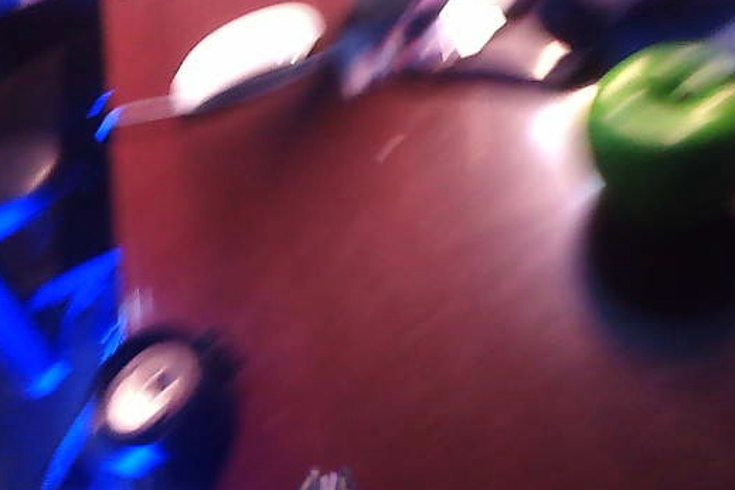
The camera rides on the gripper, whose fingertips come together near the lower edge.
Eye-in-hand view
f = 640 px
the apple left/right from fingers: 121 millimeters to the right
